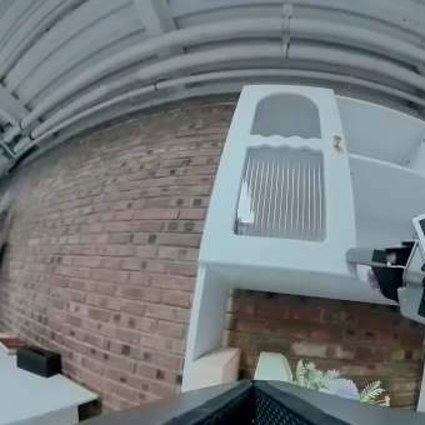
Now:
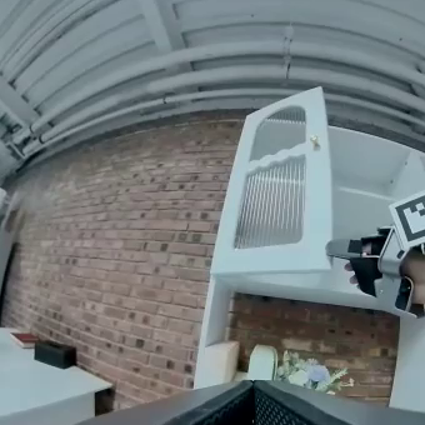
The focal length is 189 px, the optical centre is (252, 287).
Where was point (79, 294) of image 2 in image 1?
[63, 295]
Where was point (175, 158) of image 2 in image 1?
[166, 143]
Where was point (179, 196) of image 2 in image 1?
[169, 183]
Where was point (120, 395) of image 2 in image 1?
[107, 407]
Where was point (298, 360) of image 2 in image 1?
[315, 373]
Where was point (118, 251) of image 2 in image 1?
[102, 246]
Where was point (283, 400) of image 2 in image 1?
on the gripper
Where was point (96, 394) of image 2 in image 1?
[80, 407]
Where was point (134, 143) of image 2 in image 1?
[124, 132]
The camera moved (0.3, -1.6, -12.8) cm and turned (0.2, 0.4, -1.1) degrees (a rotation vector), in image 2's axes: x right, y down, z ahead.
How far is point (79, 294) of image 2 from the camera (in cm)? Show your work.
Same point in image 1: (63, 295)
Lens distortion: too large to triangulate
Estimated depth ≈ 85.9 cm
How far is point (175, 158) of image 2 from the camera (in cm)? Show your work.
Same point in image 1: (166, 143)
Lens distortion: too large to triangulate
Estimated depth ≈ 97.1 cm
